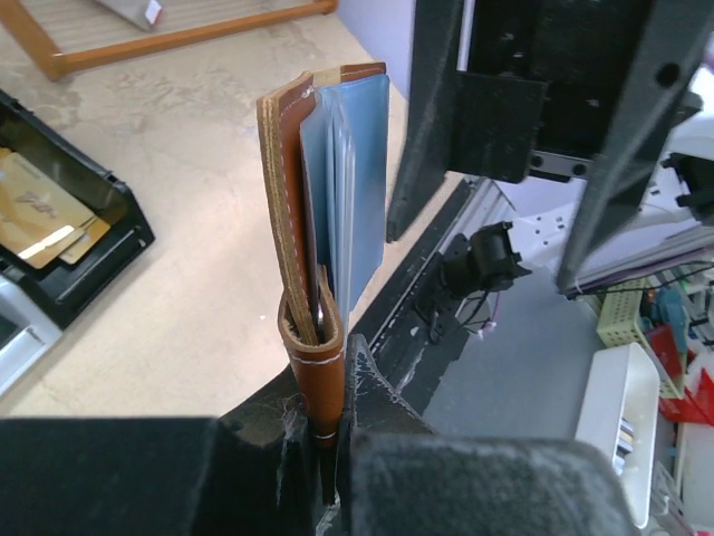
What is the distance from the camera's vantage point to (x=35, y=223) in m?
0.386

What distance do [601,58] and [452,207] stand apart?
0.622 metres

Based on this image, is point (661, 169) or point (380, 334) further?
point (380, 334)

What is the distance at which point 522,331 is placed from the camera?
2.555ft

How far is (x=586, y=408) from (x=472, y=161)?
731 mm

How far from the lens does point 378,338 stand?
0.595m

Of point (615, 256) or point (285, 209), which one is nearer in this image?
point (285, 209)

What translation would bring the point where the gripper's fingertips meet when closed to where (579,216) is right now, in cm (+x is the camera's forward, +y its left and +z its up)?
(0.0, -8.3, 4.4)

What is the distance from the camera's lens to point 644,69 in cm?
14.8

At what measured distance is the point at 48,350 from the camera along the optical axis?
0.377 metres

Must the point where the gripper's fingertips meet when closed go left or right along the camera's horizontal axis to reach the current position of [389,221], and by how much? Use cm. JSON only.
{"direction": "right", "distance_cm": 1.9}

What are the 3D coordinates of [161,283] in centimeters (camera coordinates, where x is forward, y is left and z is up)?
(45.2, 21.1, -1.2)

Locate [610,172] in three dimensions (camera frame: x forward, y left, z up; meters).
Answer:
(0.149, -0.086, 0.034)

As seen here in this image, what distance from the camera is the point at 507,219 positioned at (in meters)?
0.878

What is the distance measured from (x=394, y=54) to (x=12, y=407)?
0.779m

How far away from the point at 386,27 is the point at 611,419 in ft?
2.620

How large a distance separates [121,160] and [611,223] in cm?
48.1

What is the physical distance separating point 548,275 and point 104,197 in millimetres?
801

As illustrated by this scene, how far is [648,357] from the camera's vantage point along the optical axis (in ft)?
2.764

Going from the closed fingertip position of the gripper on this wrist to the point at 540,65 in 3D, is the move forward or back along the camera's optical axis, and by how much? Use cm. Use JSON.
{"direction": "forward", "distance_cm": 4.1}

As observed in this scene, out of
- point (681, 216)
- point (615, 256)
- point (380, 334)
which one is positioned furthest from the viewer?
point (615, 256)

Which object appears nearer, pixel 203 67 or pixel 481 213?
pixel 203 67

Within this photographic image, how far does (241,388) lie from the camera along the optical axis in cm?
46.5

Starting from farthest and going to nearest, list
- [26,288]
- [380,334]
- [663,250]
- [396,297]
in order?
[663,250] → [396,297] → [380,334] → [26,288]

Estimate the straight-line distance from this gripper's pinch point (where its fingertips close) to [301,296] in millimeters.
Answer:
71

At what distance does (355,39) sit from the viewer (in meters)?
0.793

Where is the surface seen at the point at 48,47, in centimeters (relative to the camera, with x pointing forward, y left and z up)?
(43.0, 31.4, 22.4)
